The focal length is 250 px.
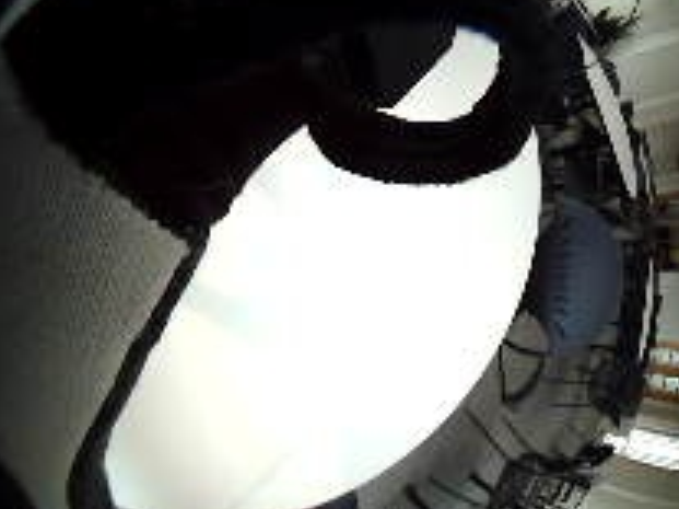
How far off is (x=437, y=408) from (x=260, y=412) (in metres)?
0.22

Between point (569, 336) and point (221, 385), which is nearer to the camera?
point (221, 385)

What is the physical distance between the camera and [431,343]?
0.27 meters

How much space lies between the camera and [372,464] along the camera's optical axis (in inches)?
9.26

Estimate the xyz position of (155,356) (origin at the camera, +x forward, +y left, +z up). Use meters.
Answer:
(0.183, 0.169, -0.087)

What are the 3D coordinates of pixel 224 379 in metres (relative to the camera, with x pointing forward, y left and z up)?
(0.201, 0.109, -0.113)

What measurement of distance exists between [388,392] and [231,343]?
0.17 meters

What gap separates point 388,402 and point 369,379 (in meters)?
0.04

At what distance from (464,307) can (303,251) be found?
20.9 centimetres

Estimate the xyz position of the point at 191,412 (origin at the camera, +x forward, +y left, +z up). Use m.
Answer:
(0.188, 0.146, -0.146)

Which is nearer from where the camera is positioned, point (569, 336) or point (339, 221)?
point (339, 221)

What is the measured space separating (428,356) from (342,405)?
0.12 metres

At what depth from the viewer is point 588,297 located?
550 millimetres

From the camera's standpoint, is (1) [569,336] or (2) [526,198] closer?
(2) [526,198]

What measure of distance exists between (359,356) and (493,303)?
0.685 ft

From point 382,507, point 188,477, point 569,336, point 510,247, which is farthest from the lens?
point 382,507

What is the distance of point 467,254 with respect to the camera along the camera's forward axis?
0.946 ft

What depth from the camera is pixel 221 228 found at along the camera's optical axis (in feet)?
0.69

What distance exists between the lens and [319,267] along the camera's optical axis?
23.4 centimetres

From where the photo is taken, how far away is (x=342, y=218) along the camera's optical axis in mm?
242

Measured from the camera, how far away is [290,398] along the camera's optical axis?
217mm

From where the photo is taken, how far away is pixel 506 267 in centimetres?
31.3

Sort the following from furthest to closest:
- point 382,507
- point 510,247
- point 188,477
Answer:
point 382,507 → point 510,247 → point 188,477
